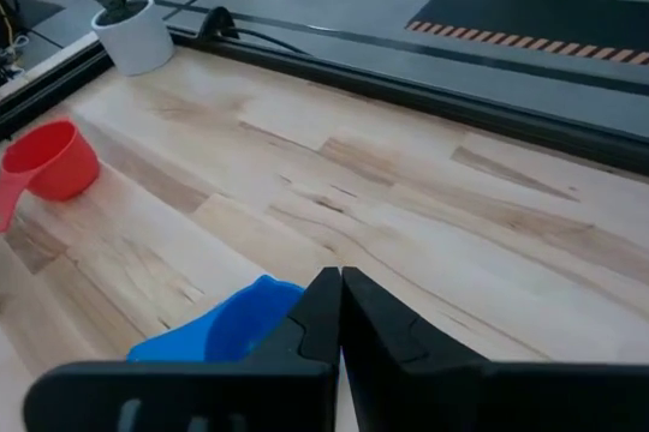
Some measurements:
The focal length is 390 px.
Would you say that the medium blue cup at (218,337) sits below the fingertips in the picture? yes
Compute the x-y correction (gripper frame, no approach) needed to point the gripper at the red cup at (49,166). left 275 mm, down 33 mm
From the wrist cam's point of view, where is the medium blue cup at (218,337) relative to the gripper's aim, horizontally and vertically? left 65 mm, down 98 mm
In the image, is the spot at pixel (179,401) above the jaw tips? no
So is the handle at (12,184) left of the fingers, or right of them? left
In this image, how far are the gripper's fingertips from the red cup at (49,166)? 403 mm
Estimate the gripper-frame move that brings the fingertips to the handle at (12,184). left 313 mm, down 50 mm, forward 286 mm
